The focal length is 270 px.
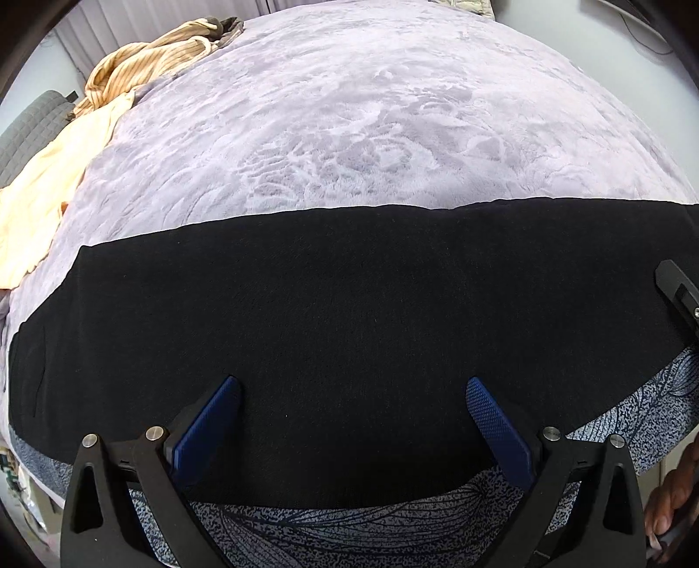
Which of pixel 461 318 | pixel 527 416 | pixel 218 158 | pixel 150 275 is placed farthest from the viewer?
pixel 218 158

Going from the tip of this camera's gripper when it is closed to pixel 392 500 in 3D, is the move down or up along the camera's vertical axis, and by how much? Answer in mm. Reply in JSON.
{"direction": "down", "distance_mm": 45}

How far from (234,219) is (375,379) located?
0.110 meters

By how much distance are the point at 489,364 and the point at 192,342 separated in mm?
135

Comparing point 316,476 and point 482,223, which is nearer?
point 316,476

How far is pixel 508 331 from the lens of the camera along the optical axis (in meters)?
0.102

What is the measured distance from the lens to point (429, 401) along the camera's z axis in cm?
9.6

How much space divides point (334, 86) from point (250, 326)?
0.211 m

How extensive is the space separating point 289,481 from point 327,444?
2.4 centimetres

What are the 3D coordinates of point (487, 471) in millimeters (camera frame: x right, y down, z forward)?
(54, 69, 83)

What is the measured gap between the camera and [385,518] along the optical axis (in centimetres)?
8.2

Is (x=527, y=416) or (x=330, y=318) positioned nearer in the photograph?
(x=527, y=416)

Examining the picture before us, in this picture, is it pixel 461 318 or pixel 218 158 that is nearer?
pixel 461 318

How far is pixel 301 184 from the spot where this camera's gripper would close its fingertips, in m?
0.100

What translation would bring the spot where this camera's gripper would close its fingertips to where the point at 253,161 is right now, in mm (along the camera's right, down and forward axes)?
(-63, -124, 20)

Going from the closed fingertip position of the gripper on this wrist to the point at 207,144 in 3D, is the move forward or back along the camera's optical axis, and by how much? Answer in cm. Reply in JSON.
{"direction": "forward", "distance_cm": 4.7}

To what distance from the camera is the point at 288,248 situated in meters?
0.124

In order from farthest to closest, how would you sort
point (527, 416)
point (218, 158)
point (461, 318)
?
point (218, 158)
point (461, 318)
point (527, 416)

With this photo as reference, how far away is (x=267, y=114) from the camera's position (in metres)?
0.179

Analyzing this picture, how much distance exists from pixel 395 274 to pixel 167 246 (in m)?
0.136

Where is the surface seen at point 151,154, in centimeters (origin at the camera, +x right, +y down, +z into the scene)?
(-21.6, -15.6, 20.1)

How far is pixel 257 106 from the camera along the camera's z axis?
0.622 feet

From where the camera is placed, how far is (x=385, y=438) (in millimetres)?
93

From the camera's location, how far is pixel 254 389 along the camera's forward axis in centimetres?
10.3

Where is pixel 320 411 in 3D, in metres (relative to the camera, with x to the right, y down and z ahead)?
(-0.012, 0.043, 0.098)

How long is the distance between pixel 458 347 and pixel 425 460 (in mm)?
47

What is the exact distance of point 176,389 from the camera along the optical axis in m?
0.105
